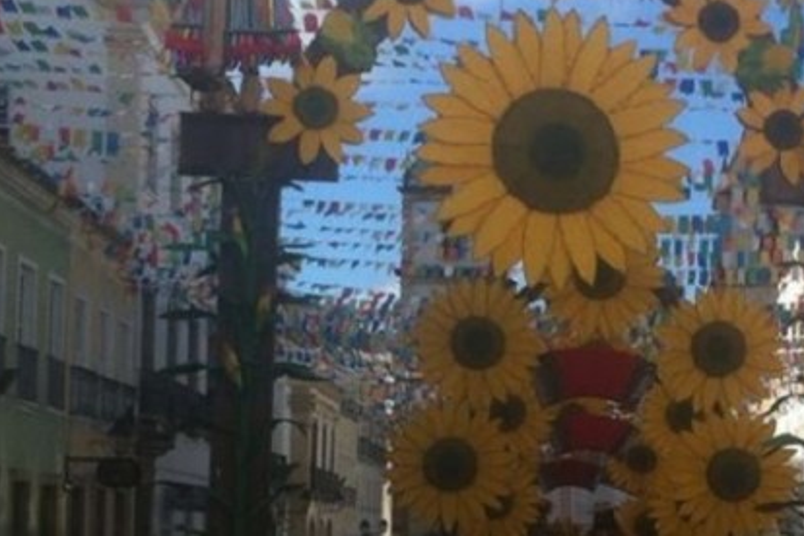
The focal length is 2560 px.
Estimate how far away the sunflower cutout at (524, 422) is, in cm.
910.9
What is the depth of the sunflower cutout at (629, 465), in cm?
929.7
